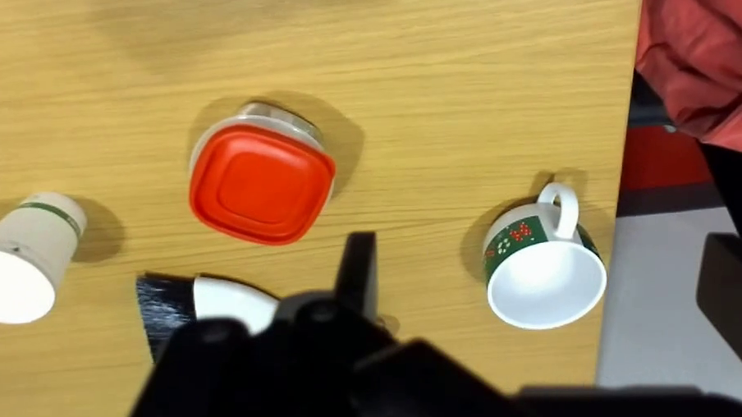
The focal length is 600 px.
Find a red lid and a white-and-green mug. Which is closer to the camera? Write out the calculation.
Red lid: at (263, 183), depth ~ 54.5 cm
White-and-green mug: at (546, 284), depth ~ 65.9 cm
Compare the depths: 54.5 < 65.9
Closer to the camera: red lid
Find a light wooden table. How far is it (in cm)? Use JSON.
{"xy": [427, 55], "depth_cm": 56.1}
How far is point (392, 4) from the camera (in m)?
0.531
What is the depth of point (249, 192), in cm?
55.2
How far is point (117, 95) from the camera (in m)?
0.549
